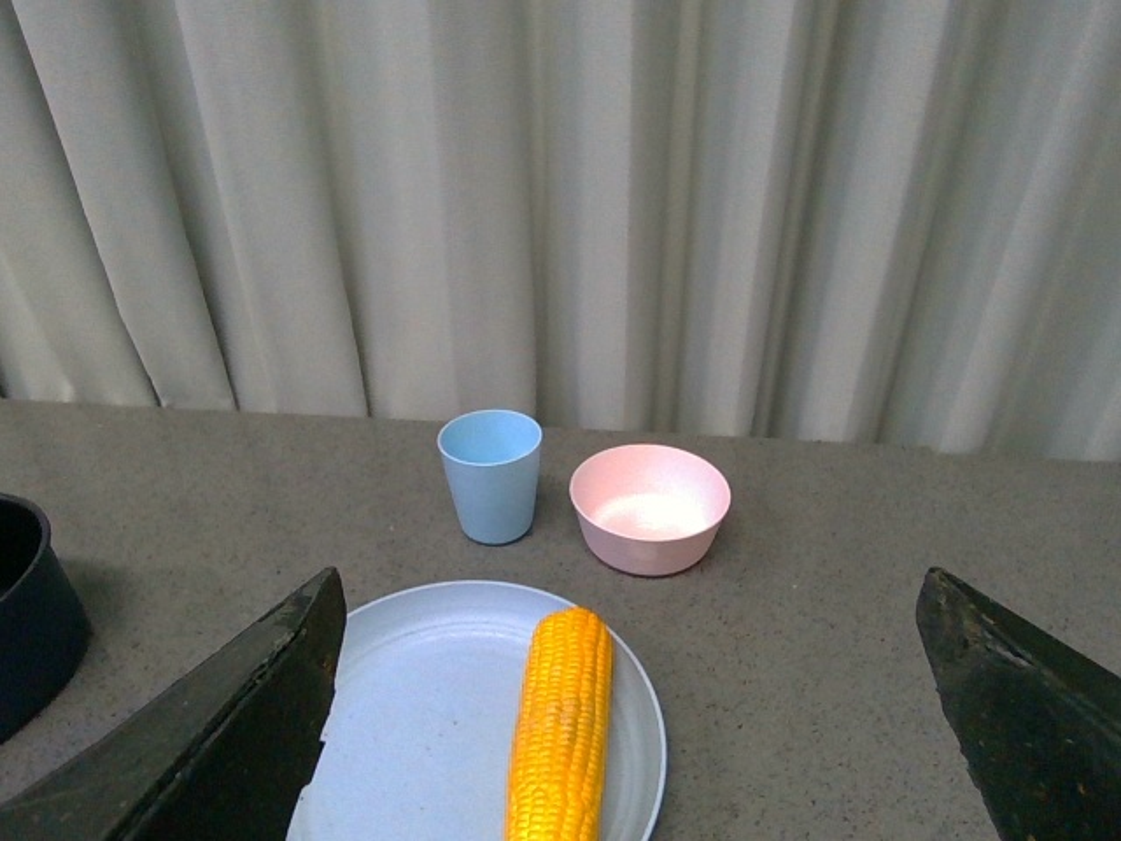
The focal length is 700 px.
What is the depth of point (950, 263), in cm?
61.1
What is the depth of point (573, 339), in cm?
67.1
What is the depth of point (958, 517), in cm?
56.2
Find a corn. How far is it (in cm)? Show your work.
Location: (557, 761)
Edge pixels: (518, 721), (607, 728)
Apparent span = sqrt((607 - 518)^2 + (728 - 721)^2) = 89 px
Physical span ≈ 4.5 cm
Distance = focal length * physical span / apparent span = 700 * 4.5 / 89 = 35.4 cm
